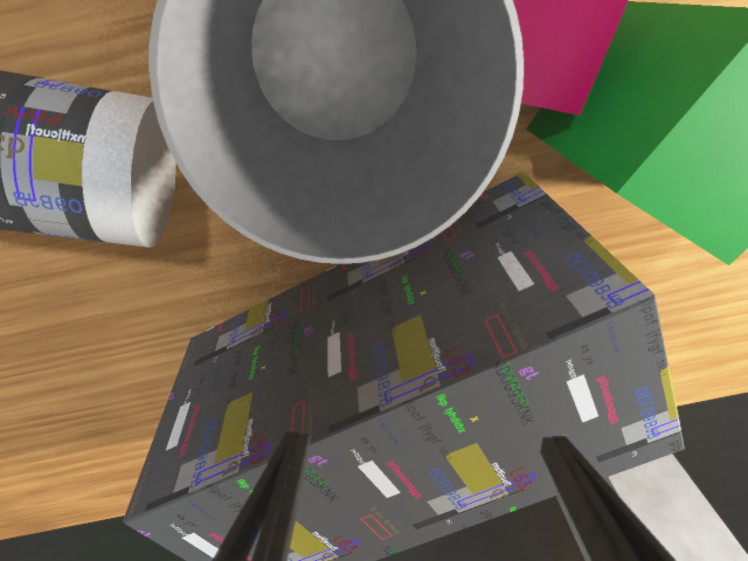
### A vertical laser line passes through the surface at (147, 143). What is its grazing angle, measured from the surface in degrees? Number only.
0

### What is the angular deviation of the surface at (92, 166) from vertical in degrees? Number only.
69

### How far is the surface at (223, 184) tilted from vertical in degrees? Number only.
3

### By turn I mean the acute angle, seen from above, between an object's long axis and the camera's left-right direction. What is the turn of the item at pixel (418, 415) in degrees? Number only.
27

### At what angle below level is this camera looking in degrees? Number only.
57

